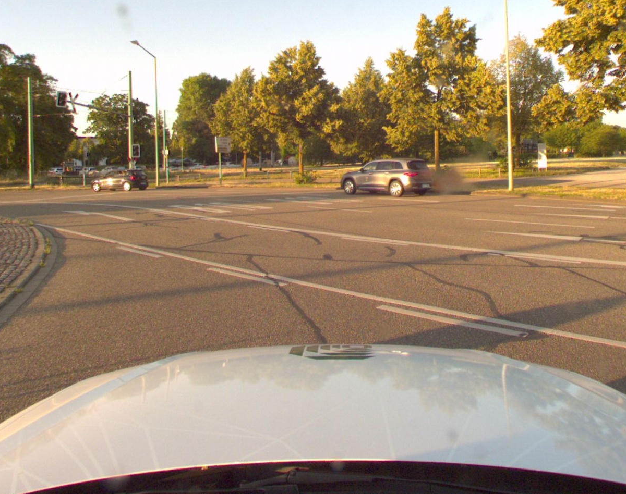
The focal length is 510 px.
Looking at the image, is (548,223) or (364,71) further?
(364,71)

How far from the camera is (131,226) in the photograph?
1268 centimetres

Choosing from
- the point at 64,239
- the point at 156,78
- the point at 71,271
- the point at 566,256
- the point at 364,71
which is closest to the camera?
the point at 71,271

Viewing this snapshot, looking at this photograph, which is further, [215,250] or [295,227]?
[295,227]

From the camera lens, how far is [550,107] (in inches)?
800

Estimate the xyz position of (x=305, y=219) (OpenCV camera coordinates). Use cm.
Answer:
(-17, -75, 1344)

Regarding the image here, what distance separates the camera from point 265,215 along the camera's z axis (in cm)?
1455

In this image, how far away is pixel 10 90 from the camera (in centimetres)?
4644

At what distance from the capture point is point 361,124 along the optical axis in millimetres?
32249

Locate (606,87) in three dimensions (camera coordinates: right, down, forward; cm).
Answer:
(1176, -622, 1919)

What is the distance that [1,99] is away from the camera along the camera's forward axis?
1710 inches

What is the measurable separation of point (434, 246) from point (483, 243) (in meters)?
0.97

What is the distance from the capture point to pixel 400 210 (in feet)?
50.3

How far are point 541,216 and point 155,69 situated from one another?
1236 inches

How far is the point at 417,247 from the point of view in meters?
8.84

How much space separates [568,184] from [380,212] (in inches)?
565

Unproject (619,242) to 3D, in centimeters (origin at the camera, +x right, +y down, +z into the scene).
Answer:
(559, -11, 922)

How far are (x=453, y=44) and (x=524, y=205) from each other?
11.1 metres

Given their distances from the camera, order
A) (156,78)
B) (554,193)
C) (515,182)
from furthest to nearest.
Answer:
(156,78) > (515,182) > (554,193)

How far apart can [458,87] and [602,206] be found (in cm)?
1061

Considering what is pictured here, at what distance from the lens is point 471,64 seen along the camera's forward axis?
2399cm

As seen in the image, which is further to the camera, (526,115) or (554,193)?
(526,115)

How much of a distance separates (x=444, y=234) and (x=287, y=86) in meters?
23.4
